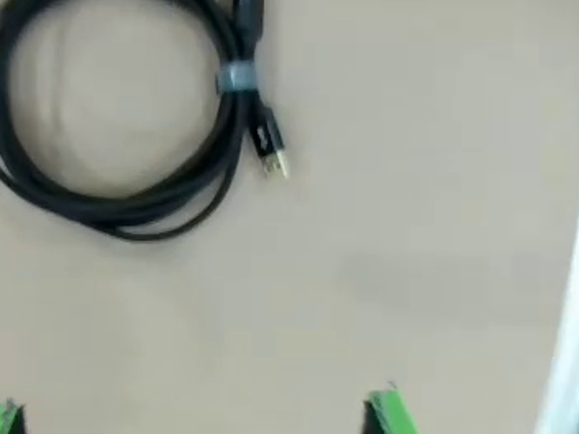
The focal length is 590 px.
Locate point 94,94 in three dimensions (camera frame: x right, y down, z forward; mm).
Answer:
(-91, -60, 268)

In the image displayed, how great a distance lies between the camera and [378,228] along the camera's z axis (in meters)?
0.30

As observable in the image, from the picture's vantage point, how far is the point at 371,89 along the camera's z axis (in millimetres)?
287

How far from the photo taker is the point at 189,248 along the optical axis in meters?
0.28

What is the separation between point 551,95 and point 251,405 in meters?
0.23

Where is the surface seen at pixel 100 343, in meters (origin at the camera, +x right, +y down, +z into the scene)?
(-0.094, 0.064, 0.284)

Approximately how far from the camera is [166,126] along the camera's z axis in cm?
27.5

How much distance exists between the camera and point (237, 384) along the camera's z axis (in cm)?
29.7

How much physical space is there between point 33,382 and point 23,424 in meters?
0.18

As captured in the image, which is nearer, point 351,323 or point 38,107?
point 38,107

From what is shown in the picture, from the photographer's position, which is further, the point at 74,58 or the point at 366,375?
the point at 366,375

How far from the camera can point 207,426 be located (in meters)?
0.30

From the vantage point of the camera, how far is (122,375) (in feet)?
0.94

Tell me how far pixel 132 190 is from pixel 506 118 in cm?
19.6

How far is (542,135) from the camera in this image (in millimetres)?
303

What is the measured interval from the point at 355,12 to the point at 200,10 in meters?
0.08

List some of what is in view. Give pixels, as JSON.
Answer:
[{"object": "cable", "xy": [113, 89]}]

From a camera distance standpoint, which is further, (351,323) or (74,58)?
(351,323)
